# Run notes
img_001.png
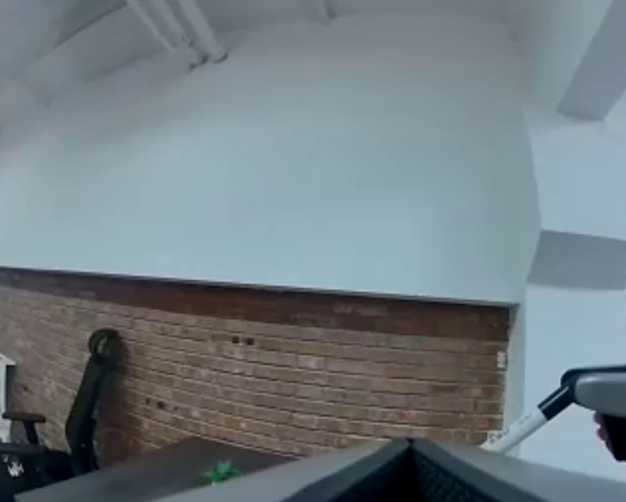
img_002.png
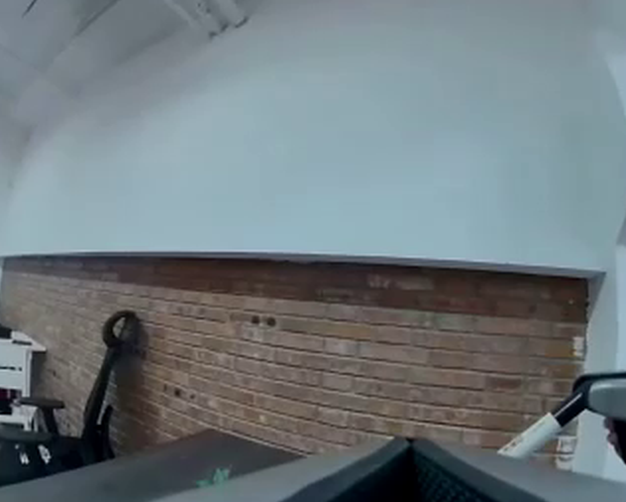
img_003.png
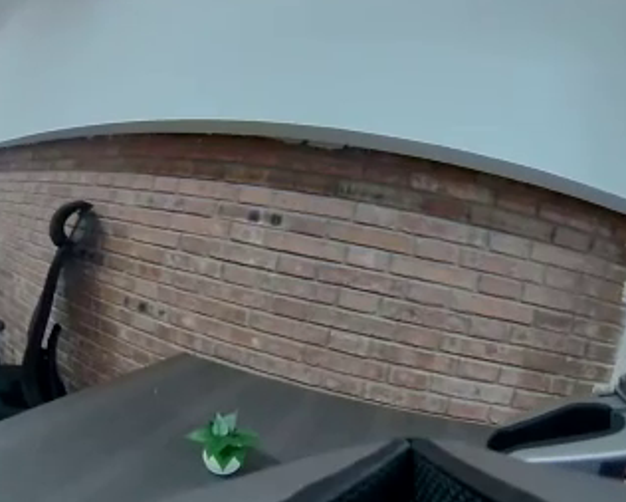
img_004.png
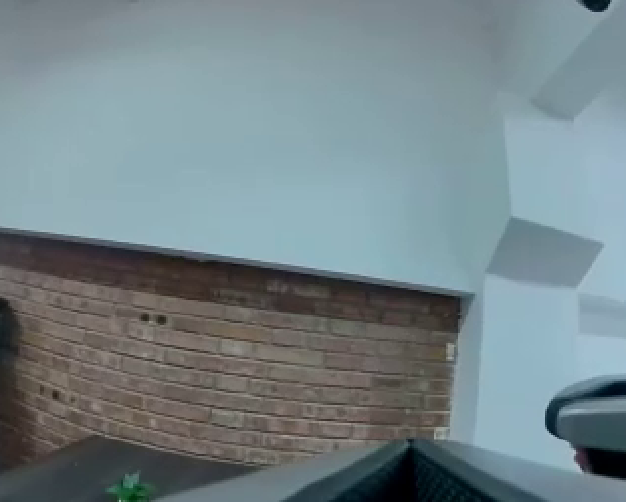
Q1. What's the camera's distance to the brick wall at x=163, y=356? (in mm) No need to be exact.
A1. 1010

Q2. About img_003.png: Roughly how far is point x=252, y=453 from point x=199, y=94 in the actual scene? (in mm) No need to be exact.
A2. 904

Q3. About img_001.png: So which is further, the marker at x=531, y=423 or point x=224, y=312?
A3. point x=224, y=312

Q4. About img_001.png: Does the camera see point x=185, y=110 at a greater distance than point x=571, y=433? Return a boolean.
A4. true

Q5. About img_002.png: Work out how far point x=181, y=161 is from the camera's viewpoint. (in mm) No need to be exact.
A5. 1383

